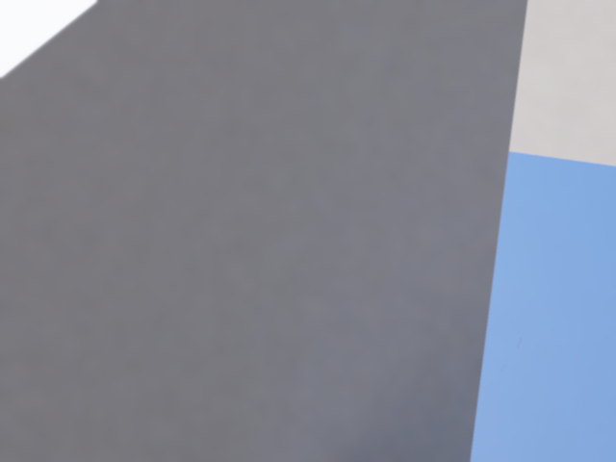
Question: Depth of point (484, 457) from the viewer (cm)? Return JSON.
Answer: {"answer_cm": 96.0}

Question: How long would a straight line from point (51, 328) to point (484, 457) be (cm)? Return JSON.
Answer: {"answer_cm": 48.5}

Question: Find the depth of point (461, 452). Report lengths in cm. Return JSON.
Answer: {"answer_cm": 79.1}

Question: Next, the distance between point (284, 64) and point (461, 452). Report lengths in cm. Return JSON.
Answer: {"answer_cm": 30.0}

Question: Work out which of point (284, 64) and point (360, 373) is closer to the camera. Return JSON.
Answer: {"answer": "point (284, 64)"}

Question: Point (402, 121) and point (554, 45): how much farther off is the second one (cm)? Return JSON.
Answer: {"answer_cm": 165.6}

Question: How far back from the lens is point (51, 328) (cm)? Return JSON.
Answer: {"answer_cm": 50.0}

